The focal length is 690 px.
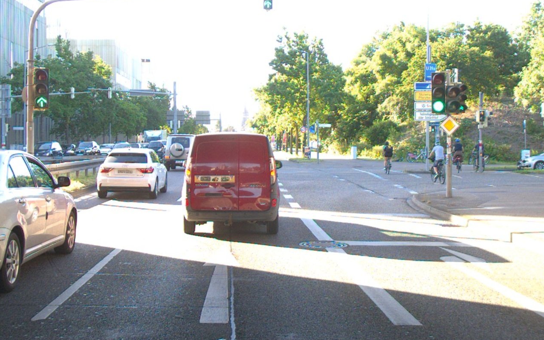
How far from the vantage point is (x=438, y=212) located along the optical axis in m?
16.7

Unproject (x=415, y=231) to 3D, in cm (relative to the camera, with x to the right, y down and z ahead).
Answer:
(270, 110, 1319)

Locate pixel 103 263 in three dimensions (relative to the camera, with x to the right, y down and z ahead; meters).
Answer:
(-2.25, 1.19, 9.19)

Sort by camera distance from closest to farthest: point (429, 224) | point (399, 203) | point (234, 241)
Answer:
point (234, 241), point (429, 224), point (399, 203)

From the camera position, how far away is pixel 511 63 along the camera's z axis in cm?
7817

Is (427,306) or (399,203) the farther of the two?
(399,203)

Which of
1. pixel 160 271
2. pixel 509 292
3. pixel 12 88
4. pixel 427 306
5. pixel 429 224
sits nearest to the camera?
pixel 427 306

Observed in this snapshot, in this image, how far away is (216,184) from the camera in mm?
11836

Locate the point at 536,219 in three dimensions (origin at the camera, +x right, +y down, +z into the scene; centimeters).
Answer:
(515, 91, 1372)

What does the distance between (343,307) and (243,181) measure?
17.1 ft

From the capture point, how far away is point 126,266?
9113mm

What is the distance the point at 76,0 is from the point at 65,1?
32 centimetres

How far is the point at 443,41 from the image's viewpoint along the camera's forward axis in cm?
6549

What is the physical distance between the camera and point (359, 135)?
79411 millimetres

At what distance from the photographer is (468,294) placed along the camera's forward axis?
762 cm

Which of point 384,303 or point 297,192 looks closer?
point 384,303

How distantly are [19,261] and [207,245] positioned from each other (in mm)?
3997

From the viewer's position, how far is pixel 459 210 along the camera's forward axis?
52.3 feet

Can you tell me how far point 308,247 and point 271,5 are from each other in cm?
1077

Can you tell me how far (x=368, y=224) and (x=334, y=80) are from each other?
173ft

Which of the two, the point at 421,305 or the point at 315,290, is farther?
the point at 315,290

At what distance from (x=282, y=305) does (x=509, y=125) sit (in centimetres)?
5976

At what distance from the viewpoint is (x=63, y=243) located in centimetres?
945
